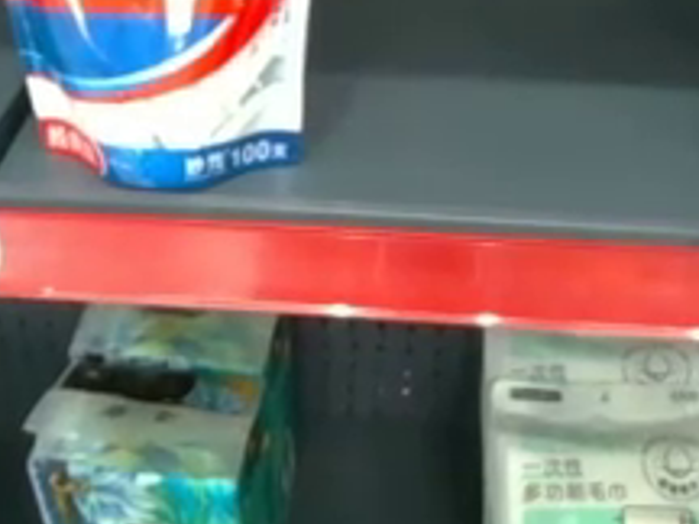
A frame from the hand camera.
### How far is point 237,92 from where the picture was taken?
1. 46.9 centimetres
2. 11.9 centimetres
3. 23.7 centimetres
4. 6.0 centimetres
1

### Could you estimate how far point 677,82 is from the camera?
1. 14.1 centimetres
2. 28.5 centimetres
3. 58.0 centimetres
3

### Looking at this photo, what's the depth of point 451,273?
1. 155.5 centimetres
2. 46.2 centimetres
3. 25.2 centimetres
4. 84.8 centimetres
2

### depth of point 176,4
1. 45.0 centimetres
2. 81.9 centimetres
1

